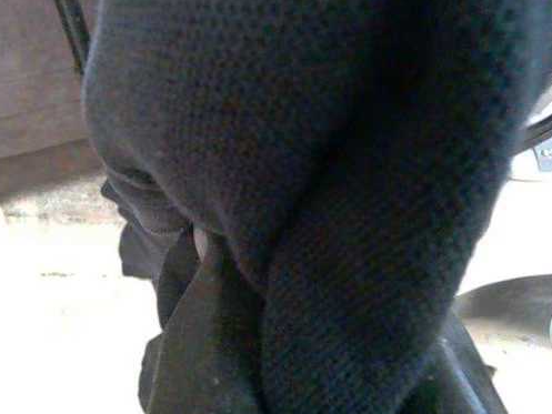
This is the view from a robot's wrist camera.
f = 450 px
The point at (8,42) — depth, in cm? 50.9 centimetres
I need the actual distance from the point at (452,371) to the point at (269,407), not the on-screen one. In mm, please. 25 millimetres
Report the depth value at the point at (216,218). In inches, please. 2.4 inches
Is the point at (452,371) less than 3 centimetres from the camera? no
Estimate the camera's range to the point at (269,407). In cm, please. 5.5 centimetres
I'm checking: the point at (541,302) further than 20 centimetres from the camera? yes
